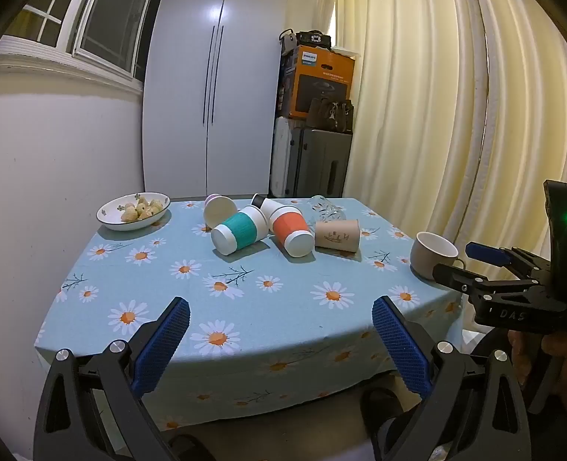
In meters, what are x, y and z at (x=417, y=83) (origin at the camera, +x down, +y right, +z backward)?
(-0.787, 0.711, -0.880)

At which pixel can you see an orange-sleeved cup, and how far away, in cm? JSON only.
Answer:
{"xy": [292, 230], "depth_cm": 41.3}

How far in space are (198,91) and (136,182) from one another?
2.584ft

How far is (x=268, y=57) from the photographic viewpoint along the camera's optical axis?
1366 millimetres

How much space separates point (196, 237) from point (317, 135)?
42.01 inches

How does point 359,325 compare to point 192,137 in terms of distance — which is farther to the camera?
point 192,137

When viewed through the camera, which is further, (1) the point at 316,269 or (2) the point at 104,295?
(1) the point at 316,269

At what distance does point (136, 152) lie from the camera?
4.391ft

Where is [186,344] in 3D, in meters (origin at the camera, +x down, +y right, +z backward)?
(0.134, -0.114, -0.231)

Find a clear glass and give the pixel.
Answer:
[325,208]

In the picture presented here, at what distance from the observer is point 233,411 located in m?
0.31

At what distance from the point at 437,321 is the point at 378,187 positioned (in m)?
1.02

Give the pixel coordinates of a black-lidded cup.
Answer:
(261, 203)

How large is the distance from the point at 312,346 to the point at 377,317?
7.50 inches

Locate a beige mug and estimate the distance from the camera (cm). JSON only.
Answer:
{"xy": [432, 255], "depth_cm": 35.9}

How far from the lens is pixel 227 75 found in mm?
1351

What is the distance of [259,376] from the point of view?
262 mm

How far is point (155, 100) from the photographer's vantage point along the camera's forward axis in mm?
1261

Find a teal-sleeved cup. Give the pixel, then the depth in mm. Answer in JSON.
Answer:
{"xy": [239, 229], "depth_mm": 402}

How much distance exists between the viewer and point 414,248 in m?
0.41

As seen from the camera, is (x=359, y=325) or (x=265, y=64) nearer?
(x=359, y=325)

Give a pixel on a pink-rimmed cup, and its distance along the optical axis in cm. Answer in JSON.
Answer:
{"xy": [219, 208], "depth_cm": 47.8}

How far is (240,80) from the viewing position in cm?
139.7
